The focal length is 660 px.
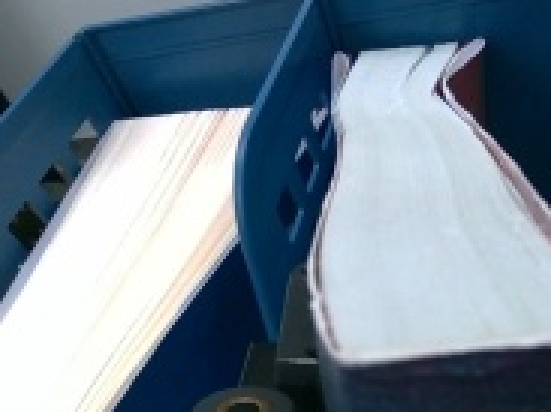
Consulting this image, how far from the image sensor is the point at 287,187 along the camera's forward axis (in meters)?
0.166

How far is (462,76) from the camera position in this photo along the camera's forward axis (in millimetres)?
173

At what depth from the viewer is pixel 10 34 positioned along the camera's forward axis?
1.683m

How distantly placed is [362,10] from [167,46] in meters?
0.068

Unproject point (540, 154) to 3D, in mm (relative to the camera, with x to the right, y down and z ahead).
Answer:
(86, -17, 206)

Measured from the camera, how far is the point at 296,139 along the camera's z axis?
171 millimetres

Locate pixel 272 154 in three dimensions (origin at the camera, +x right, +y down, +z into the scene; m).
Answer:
(0.000, -0.012, 0.158)

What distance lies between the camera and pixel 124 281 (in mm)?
171

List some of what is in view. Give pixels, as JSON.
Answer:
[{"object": "dark book", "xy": [456, 356]}]

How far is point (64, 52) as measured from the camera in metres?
0.220

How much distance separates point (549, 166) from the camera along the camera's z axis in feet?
0.683

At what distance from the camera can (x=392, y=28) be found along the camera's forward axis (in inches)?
7.54

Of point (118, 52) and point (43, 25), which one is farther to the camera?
point (43, 25)

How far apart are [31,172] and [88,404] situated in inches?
3.28

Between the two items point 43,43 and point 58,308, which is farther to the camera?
point 43,43

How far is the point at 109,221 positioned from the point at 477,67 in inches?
4.42

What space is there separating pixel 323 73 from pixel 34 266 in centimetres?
9.7

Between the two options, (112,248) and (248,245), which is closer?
(248,245)
